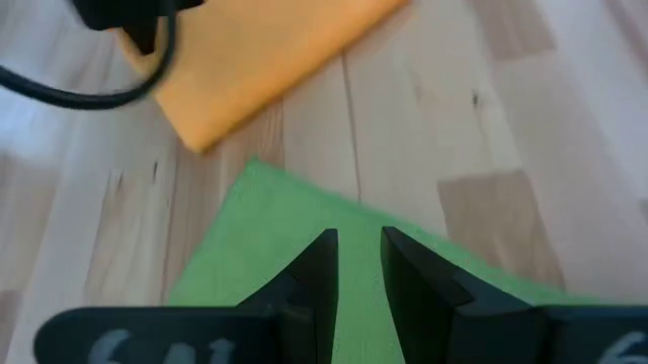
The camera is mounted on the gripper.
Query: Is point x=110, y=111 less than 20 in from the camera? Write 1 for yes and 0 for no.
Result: 1
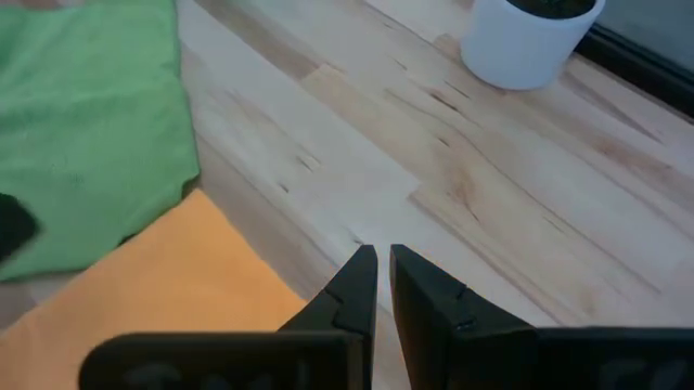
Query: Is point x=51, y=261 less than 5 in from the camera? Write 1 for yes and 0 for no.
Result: 0
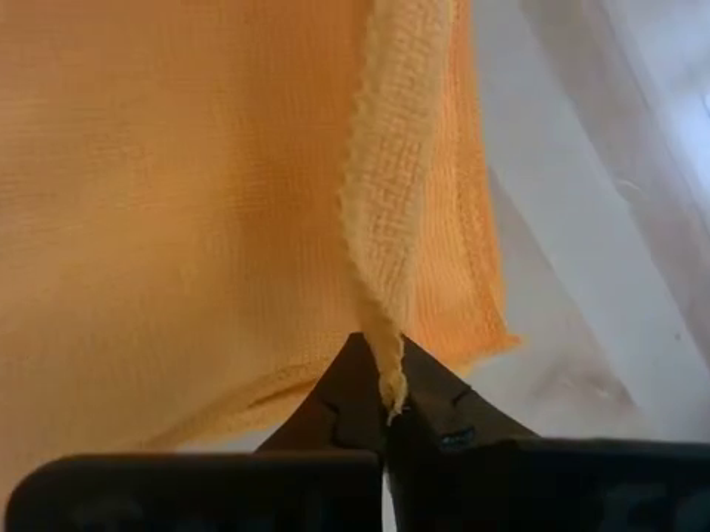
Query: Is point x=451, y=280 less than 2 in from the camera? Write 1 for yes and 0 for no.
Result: 0
